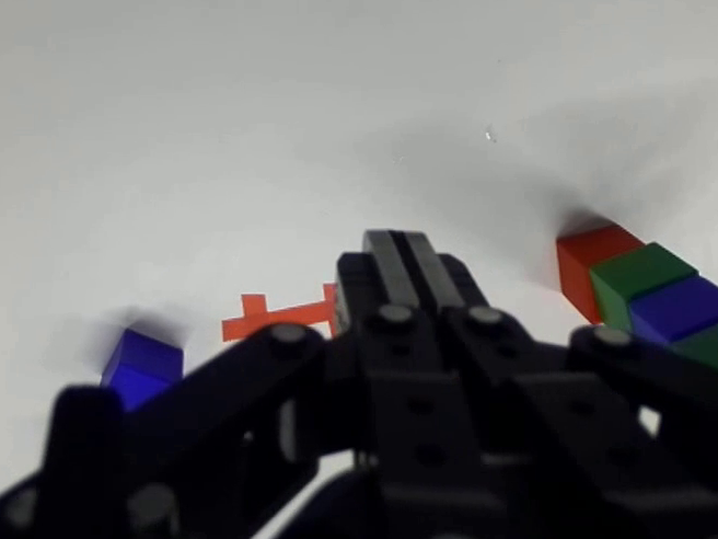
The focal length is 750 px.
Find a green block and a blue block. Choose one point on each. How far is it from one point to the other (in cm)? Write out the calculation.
Green block: at (648, 267), depth ~ 49.6 cm
Blue block: at (682, 309), depth ~ 45.2 cm
Offset across the image ~ 2.1 cm
Depth offset = 49.6 - 45.2 = 4.4 cm
Total distance = sqrt(offset across the image**2 + depth offset**2) = sqrt(2.1**2 + 4.4**2) = 4.9 cm
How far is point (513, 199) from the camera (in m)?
0.565
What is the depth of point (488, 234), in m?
0.572
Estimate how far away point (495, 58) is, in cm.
52.7
